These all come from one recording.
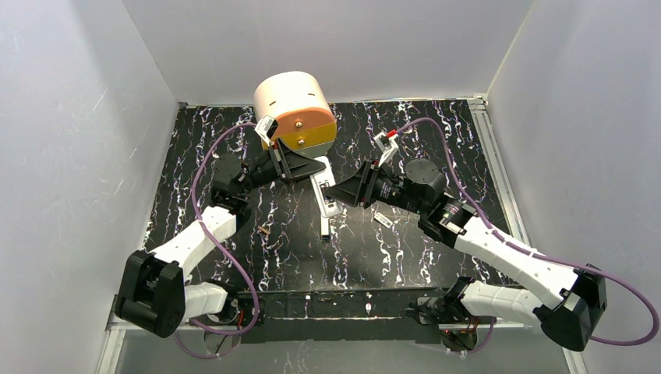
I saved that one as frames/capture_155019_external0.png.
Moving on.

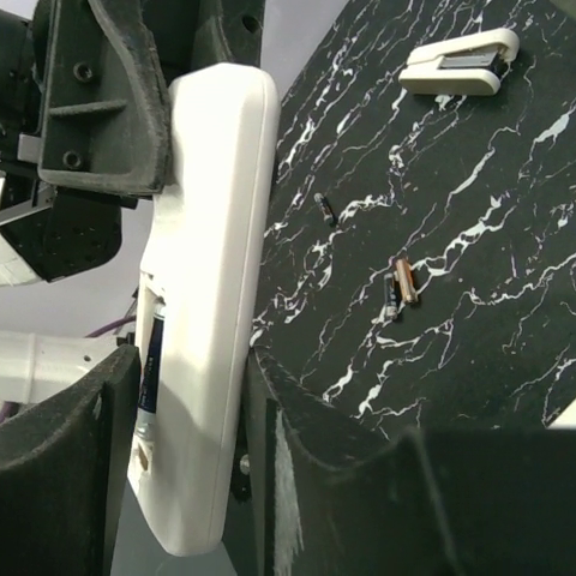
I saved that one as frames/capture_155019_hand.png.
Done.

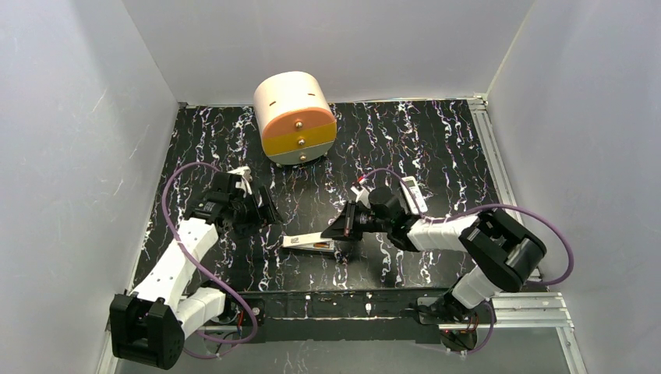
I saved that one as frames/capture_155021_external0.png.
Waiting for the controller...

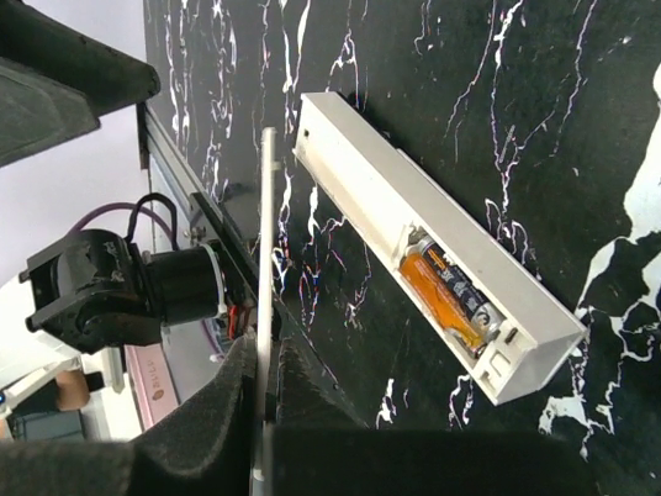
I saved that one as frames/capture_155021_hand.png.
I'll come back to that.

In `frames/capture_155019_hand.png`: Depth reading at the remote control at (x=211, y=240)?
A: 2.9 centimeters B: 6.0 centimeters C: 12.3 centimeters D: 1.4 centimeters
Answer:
C
